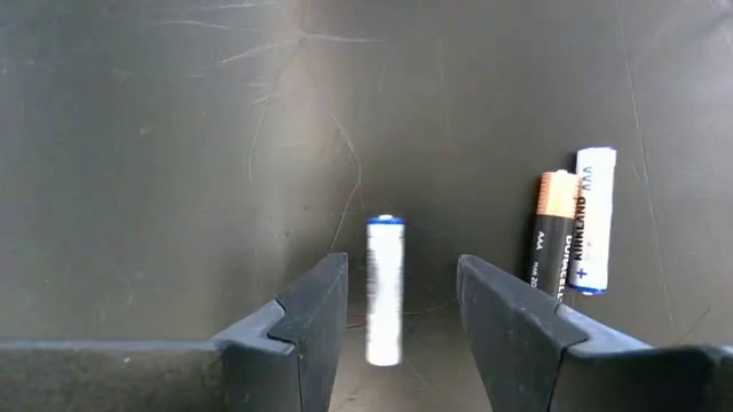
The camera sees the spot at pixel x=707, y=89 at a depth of 4 inches.
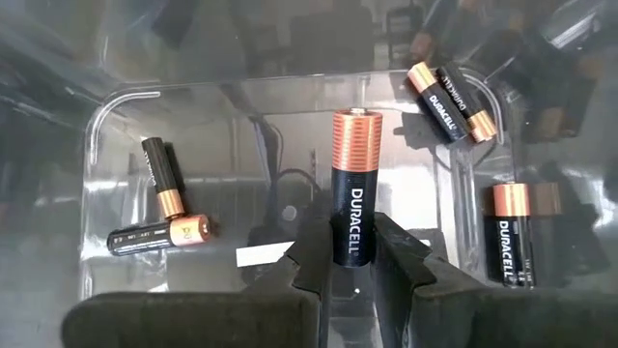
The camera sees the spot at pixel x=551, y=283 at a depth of 6 inches.
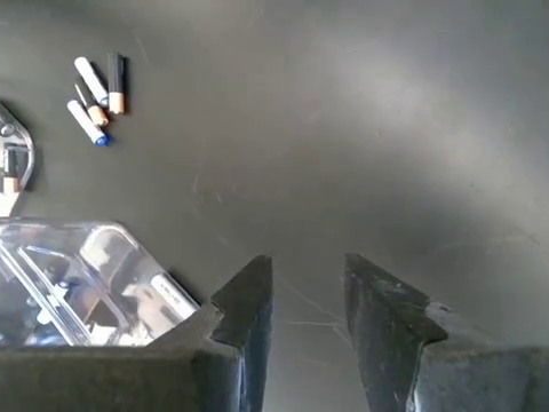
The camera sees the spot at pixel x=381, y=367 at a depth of 3 inches.
